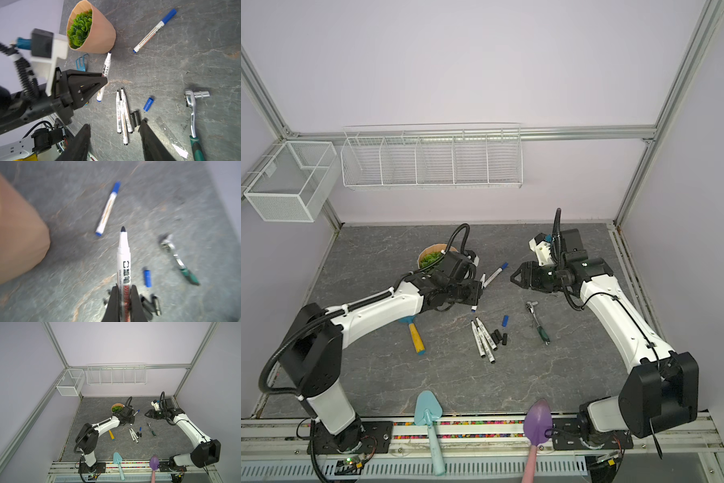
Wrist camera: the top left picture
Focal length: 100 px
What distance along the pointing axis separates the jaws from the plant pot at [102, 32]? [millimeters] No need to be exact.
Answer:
248
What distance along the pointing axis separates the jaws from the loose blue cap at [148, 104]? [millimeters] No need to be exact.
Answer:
136
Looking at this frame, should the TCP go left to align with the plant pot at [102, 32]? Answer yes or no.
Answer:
Yes
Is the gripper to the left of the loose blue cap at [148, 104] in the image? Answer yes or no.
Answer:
Yes
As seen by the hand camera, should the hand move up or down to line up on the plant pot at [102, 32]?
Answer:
up
